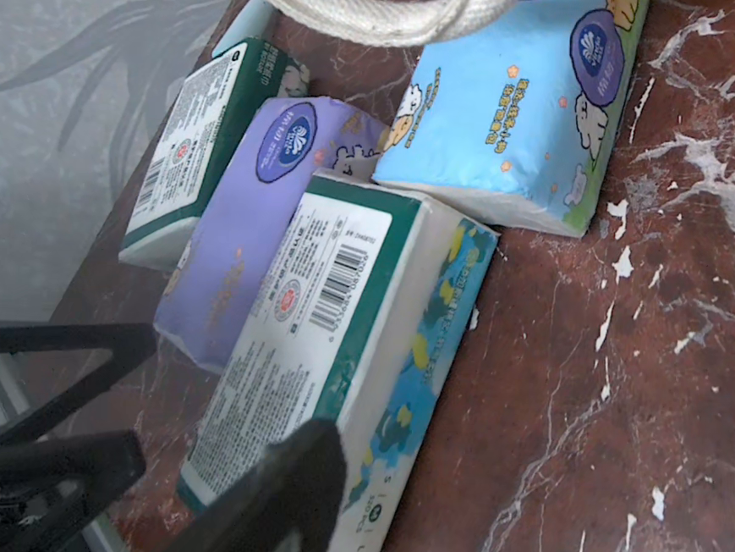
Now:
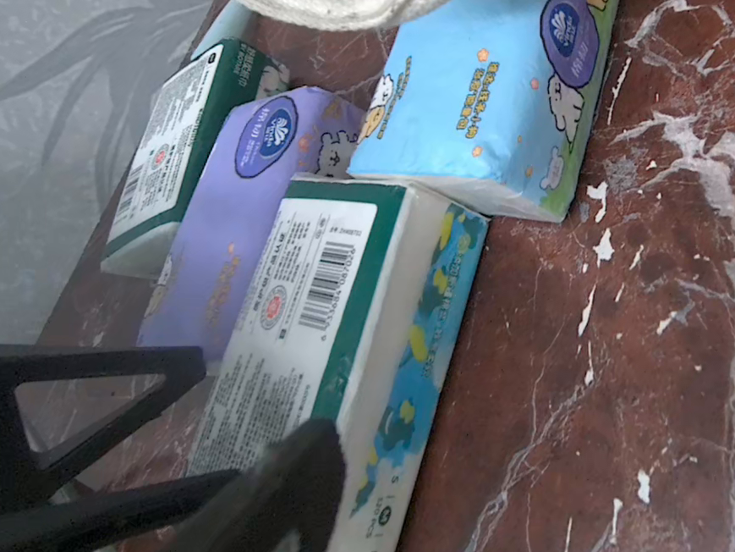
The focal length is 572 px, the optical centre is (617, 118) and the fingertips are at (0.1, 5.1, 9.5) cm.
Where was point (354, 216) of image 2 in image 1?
[370, 222]
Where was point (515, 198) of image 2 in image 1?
[539, 213]
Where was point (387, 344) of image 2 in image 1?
[390, 350]
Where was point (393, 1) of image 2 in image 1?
[438, 21]
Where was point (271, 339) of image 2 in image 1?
[283, 331]
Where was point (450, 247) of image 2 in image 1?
[459, 260]
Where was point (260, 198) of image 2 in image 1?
[277, 203]
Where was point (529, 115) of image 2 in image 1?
[557, 132]
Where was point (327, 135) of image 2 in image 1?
[343, 149]
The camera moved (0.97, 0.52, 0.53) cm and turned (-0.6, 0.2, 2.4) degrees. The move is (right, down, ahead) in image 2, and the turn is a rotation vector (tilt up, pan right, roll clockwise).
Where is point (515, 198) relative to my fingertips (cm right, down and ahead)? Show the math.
In image 1: (539, 213)
Lens distortion: small
Corrected for the turn = (539, 213) rotated by (0.6, -0.2, -2.4) degrees = (541, 210)
Parallax in x = 541 − 515 = 26 px
Pixels from centre = 541 − 617 = -76 px
Depth = (focal length × move right − pixels from centre × move ahead) ÷ parallax = (572 × 0.97 − (-76) × 0.53) ÷ 26 = (554.84 − (-40.28)) ÷ 26 = 595.12 ÷ 26 = 22.9 cm
Right of the camera ≈ -4.1 cm
Down from the camera ≈ 3.0 cm
Offset = (right, down, depth) − fingertips = (-4.1, 3.0, 22.9) − (0.1, 5.1, 9.5) = (-4.2, -2.1, 13.4) cm
Is that point where the fingertips would close? no
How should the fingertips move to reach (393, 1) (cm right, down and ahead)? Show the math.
In image 1: (438, 21)
Lens distortion: small
Corrected for the turn = (438, 21) rotated by (0.6, -0.2, -2.4) degrees = (431, 22)
Parallax in x = 431 − 393 = 38 px
Pixels from centre = 431 − 617 = -186 px
Depth = (focal length × move right − pixels from centre × move ahead) ÷ parallax = (572 × 0.97 − (-186) × 0.53) ÷ 38 = (554.84 − (-98.58)) ÷ 38 = 653.42 ÷ 38 = 17.2 cm
Right of the camera ≈ -6.7 cm
Down from the camera ≈ -3.3 cm
Offset = (right, down, depth) − fingertips = (-6.7, -3.3, 17.2) − (0.1, 5.1, 9.5) = (-6.8, -8.4, 7.7) cm
Is that point where the fingertips would close? no
